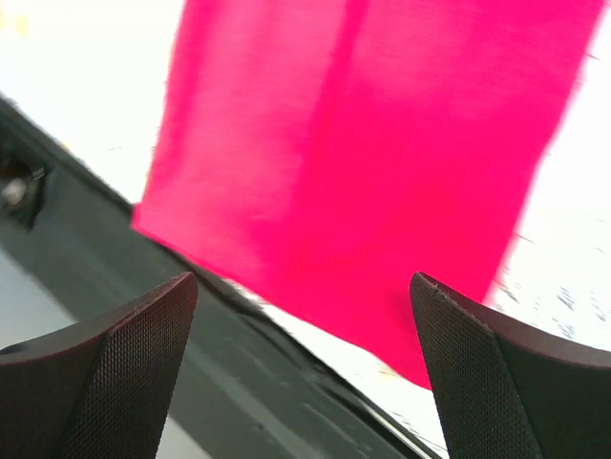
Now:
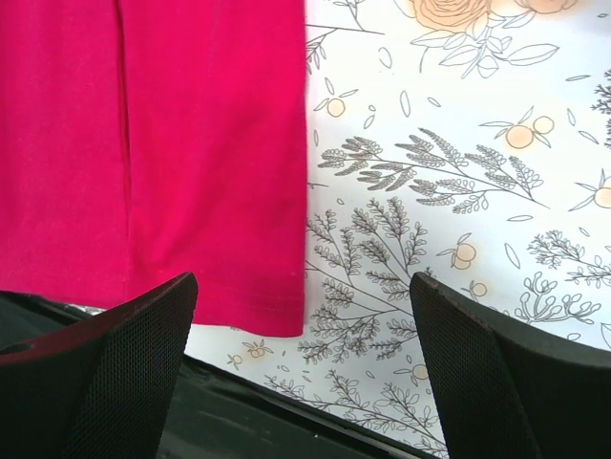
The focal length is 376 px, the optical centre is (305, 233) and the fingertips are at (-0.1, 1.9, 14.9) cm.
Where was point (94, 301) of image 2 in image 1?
[238, 278]
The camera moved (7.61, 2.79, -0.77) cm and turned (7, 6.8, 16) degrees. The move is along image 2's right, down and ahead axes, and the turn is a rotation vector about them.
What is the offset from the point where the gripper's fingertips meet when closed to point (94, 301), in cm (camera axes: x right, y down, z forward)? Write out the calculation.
Same point in image 1: (238, 278)
Lens distortion: small
Without the rotation = (238, 278) rotated by (-7, -6.8, -16) degrees = (212, 351)
Disparity in x = 212 − 94 = 118 px
Pixels from centre = 212 − 305 = -93 px
Depth = (focal length × move right − pixels from centre × move ahead) ÷ disparity = (376 × 7.61 − (-93) × (-0.77)) ÷ 118 = (2861.36 − 71.61) ÷ 118 = 2789.75 ÷ 118 = 23.6 cm
Right of the camera ≈ -13.4 cm
Down from the camera ≈ 4.3 cm
Offset = (right, down, depth) − fingertips = (-13.4, 4.3, 23.6) − (-0.1, 1.9, 14.9) = (-13.3, 2.4, 8.7) cm
Between the fingers? no
